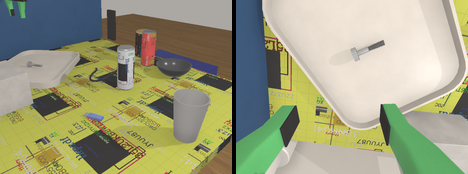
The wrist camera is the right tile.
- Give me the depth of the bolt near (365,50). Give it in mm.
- 254 mm
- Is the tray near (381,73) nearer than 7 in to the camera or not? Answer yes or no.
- No
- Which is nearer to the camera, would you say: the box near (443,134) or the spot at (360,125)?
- The box near (443,134)
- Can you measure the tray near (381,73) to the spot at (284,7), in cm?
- 20.5 cm
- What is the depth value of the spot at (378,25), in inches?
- 9.9 in
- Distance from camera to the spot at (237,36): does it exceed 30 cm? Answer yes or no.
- No
